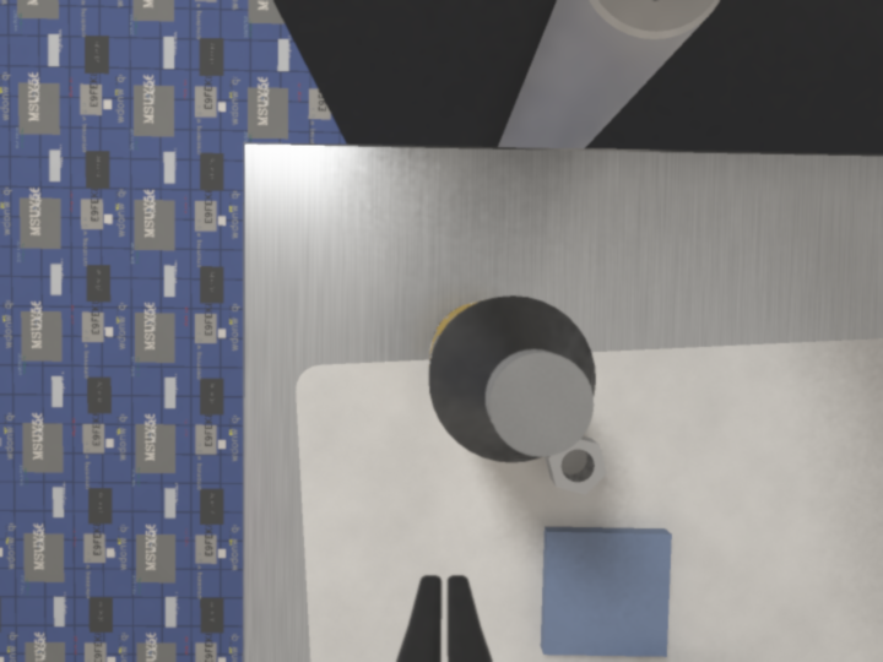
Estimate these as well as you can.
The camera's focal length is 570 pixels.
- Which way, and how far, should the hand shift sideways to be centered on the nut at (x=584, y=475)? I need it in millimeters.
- Right: 87 millimeters
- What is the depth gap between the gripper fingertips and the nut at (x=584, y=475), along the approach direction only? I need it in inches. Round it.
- Around 9 inches
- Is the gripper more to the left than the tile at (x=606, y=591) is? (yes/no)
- Yes
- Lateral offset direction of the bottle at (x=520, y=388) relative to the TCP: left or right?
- Right
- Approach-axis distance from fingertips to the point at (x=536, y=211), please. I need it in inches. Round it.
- Around 10 inches
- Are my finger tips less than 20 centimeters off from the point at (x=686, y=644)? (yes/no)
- No
